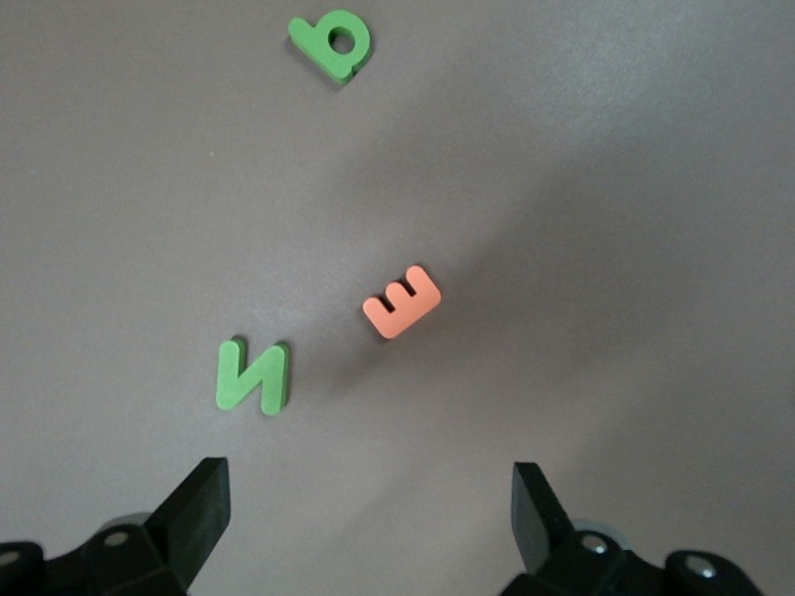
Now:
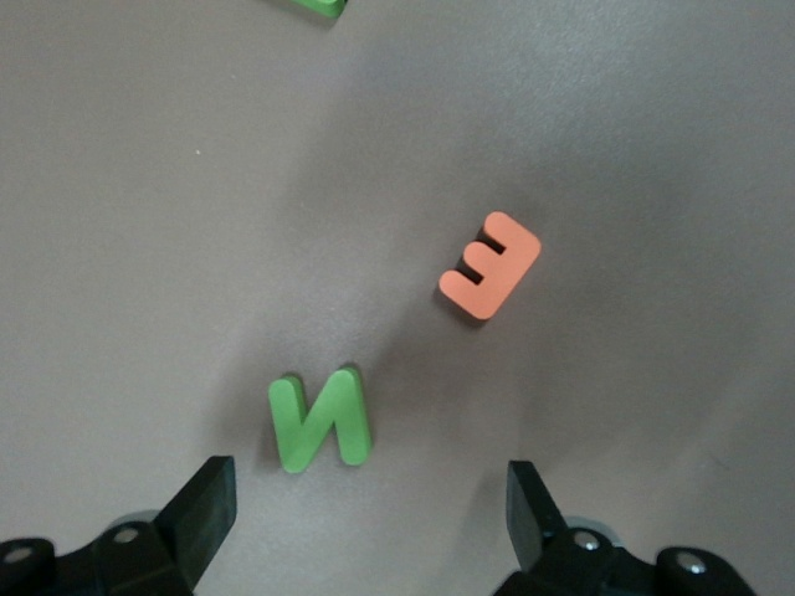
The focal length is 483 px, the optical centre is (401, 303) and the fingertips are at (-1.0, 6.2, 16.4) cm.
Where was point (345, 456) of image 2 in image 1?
[263, 407]
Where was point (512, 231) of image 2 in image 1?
[424, 282]
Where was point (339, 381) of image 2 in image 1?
[273, 353]
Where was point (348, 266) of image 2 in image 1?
[303, 271]
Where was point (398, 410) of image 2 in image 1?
[311, 384]
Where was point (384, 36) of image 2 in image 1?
[374, 110]
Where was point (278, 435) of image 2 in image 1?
[219, 379]
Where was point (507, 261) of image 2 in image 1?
[415, 302]
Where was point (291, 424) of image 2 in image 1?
[230, 374]
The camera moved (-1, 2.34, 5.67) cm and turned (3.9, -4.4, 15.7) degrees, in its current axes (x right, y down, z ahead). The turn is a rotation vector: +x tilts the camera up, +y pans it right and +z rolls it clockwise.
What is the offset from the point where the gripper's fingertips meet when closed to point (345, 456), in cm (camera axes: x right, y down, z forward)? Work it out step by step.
In image 1: (263, 407)
Lens distortion: small
Corrected for the turn = (263, 407) rotated by (-3.9, 4.4, -15.7) degrees = (337, 468)
Shift in y = 468 - 456 = 12 px
Pixels from centre = 468 - 303 = 165 px
Depth = (focal length * move down - pixels from centre * move ahead) / shift = (483 * 2.34 - 165 * 5.67) / 12 = (1130.22 - 935.55) / 12 = 194.67 / 12 = 16.2 cm
Right of the camera = (x - centre x) * depth / focal length = (345 - 401) * 16.2 / 483 = -1.9 cm
Down from the camera = (y - centre y) * depth / focal length = (456 - 303) * 16.2 / 483 = 5.1 cm
Offset = (right, down, depth) - fingertips = (-1.9, 5.1, 16.2) - (-1.0, 6.2, 16.4) = (-0.9, -1.1, -0.2) cm
Between the fingers? maybe
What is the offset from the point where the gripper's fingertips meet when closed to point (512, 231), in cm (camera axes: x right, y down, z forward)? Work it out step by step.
In image 1: (424, 282)
Lens distortion: small
Corrected for the turn = (424, 282) rotated by (-3.9, 4.4, -15.7) degrees = (459, 304)
Shift in y = 304 - 231 = 73 px
Pixels from centre = 304 - 303 = 1 px
Depth = (focal length * move down - pixels from centre * move ahead) / shift = (483 * 2.34 - 1 * 5.67) / 73 = (1130.22 - 5.67) / 73 = 1124.55 / 73 = 15.4 cm
Right of the camera = (x - centre x) * depth / focal length = (512 - 401) * 15.4 / 483 = 3.5 cm
Down from the camera = (y - centre y) * depth / focal length = (231 - 303) * 15.4 / 483 = -2.3 cm
Offset = (right, down, depth) - fingertips = (3.5, -2.3, 15.4) - (-1.0, 6.2, 16.4) = (4.5, -8.5, -1.0) cm
Between the fingers? no
